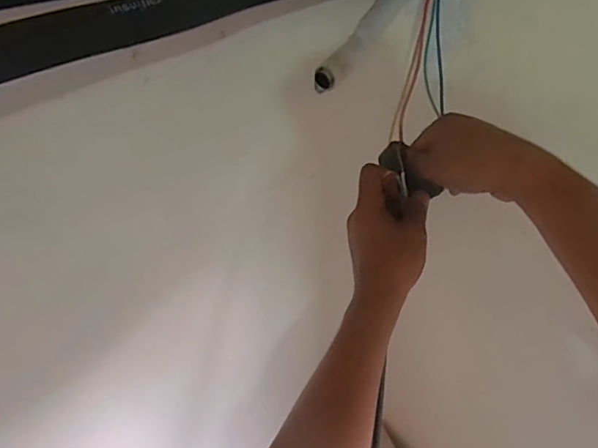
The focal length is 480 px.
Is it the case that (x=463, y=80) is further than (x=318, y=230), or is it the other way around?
(x=318, y=230)

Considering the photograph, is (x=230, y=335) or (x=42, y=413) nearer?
(x=230, y=335)

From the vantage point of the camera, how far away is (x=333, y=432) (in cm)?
37.6

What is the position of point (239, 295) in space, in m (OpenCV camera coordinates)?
(-0.085, 0.109, 0.709)

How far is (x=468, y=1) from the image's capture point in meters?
0.582

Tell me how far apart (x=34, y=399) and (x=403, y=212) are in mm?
688

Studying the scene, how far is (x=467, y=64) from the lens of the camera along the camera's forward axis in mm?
596

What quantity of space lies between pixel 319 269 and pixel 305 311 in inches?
2.83

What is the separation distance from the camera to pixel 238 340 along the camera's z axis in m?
0.726

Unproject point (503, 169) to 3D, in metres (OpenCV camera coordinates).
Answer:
(0.171, -0.044, 0.388)

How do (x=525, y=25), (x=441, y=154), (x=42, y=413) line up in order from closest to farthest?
1. (x=441, y=154)
2. (x=525, y=25)
3. (x=42, y=413)

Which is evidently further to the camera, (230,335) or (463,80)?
(230,335)

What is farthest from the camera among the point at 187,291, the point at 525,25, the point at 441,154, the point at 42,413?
the point at 42,413

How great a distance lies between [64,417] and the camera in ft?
2.627

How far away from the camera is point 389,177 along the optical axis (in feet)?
1.541

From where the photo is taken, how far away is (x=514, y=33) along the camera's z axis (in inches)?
22.09

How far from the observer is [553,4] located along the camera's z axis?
1.730 feet

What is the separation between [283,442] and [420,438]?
24.38 inches

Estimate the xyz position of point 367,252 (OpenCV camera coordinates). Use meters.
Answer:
(0.067, 0.029, 0.448)

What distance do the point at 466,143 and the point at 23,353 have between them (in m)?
0.764

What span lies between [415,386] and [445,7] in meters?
0.643

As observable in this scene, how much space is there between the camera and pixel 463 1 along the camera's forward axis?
586mm

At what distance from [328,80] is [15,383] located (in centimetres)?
70.3
